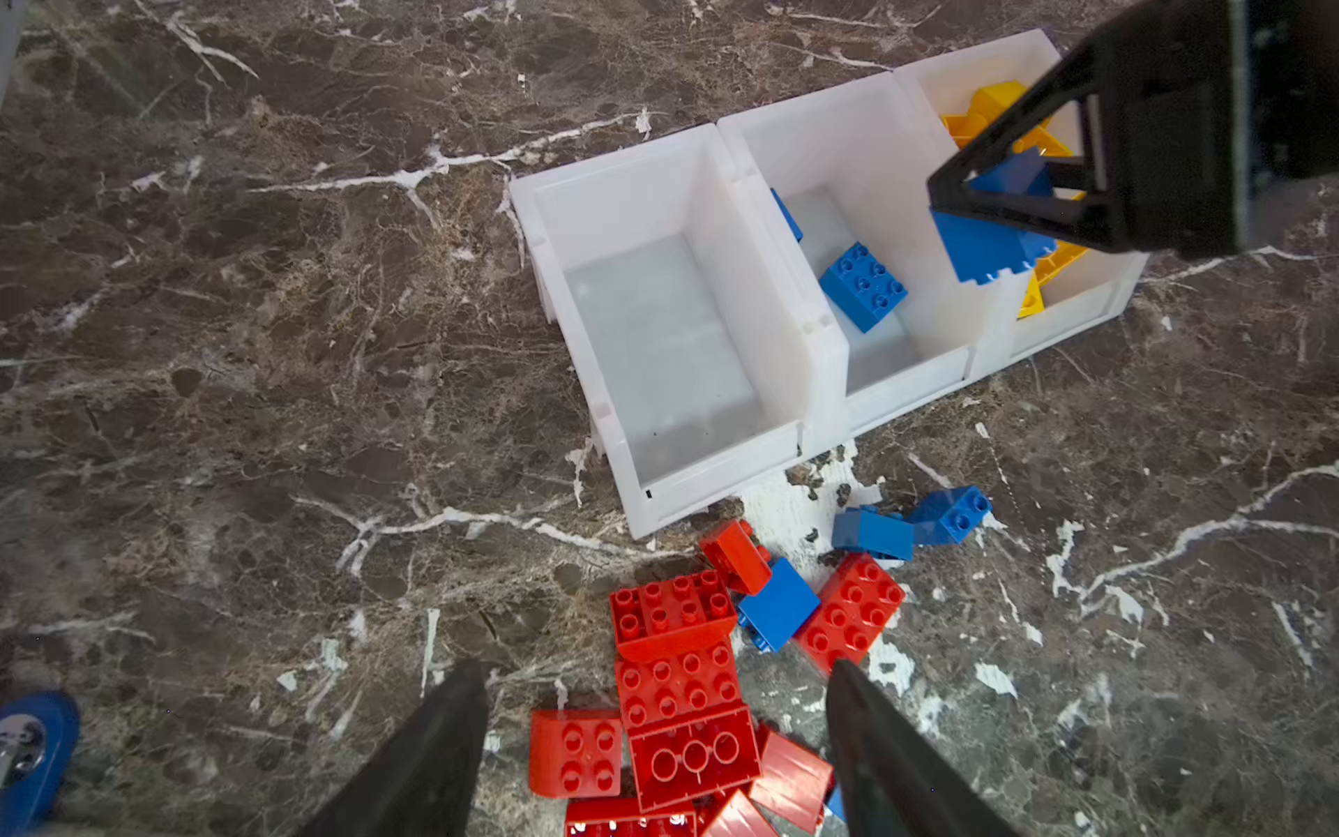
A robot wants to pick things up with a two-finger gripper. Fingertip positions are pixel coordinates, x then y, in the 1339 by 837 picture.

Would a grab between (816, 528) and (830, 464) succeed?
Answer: No

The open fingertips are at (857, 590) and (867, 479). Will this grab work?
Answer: Yes

